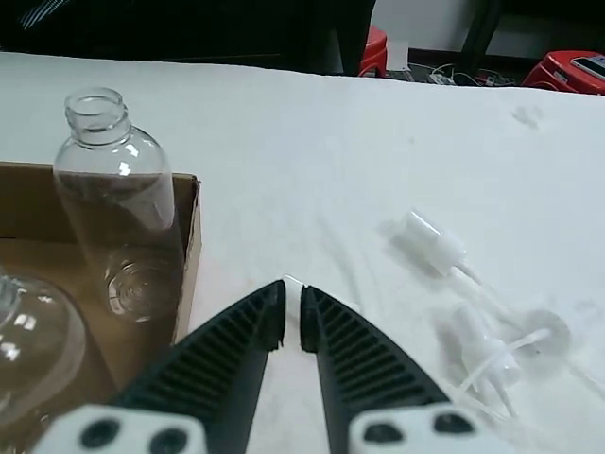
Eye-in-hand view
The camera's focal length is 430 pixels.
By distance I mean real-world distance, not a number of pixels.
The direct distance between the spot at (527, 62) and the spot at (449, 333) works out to 2121 millimetres.
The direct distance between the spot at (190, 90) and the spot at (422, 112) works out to 202 millimetres.
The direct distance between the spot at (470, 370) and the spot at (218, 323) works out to 144 millimetres.
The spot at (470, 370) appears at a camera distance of 206 millimetres.
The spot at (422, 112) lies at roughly 380 millimetres from the camera.
